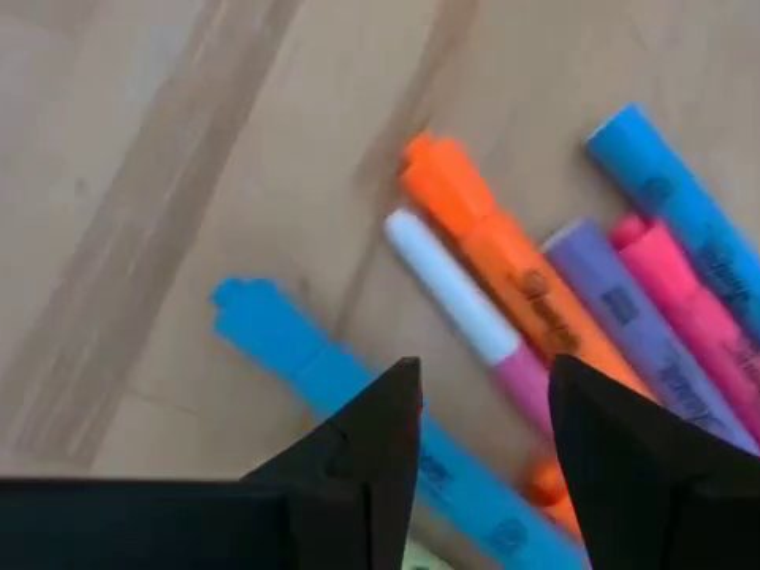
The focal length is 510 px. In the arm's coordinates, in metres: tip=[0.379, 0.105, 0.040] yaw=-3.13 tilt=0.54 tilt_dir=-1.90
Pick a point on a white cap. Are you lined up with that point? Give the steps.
White cap: pixel (453, 293)
Spot straight below the gripper: (443, 370)
Gap right in the image ≈ 0.000 m
Gap up in the image ≈ 0.020 m
Image right, in the arm's axes = (cos(yaw), sin(yaw)) = (cos(-3.13), sin(-3.13)) = (-1.000, -0.012)
Image up, in the arm's axes = (-sin(yaw), cos(yaw)) = (0.012, -1.000)
Move = gap right × image right + gap up × image up = 0.000 × (-1.000, -0.012) + 0.020 × (0.012, -1.000) = (0.000, -0.020) m
Target = tip + move = (0.379, 0.105) + (0.000, -0.020) = (0.379, 0.085) m
Length of the move = √(0.000² + (-0.020)²) = 0.02000 m
Lined up (within 0.02 m)? 0.02000 ≥ 0.02, so no
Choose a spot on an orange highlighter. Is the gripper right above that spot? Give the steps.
Orange highlighter: pixel (501, 260)
Spot straight below the gripper: (443, 370)
Gap right in the image ≈ 0.012 m
Gap up in the image ≈ 0.029 m
Image right, in the arm's axes = (cos(yaw), sin(yaw)) = (cos(-3.13), sin(-3.13)) = (-1.000, -0.012)
Image up, in the arm's axes = (-sin(yaw), cos(yaw)) = (0.012, -1.000)
Move = gap right × image right + gap up × image up = 0.012 × (-1.000, -0.012) + 0.029 × (0.012, -1.000) = (-0.012, -0.029) m
Target = tip + move = (0.379, 0.105) + (-0.012, -0.029) = (0.367, 0.076) m
Length of the move = √((-0.012)² + (-0.029)²) = 0.031 m
Lined up (within 0.02 m)? 0.031 ≥ 0.02, so no
